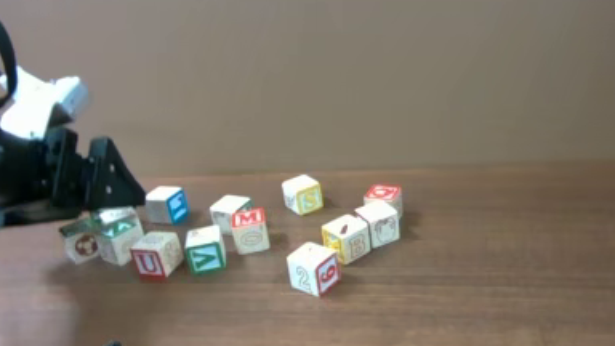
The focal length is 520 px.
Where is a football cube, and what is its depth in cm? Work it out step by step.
Pixel: (345, 233)
Opposite edges: (338, 218), (358, 258)
Size in the image = sqrt((358 - 338)^2 + (258 - 218)^2) = 45 px
True size: about 4.0 cm
Depth = focal length * true size / size in the image = 520 * 4.0 / 45 = 46.2 cm
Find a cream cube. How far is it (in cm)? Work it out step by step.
Pixel: (313, 266)
Opposite edges: (286, 260), (340, 278)
Size in the image = sqrt((340 - 286)^2 + (278 - 260)^2) = 57 px
True size: about 4.6 cm
Depth = focal length * true size / size in the image = 520 * 4.6 / 57 = 42.0 cm
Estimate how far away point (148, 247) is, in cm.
45.6
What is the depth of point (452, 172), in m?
0.614
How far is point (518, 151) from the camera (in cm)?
62.1
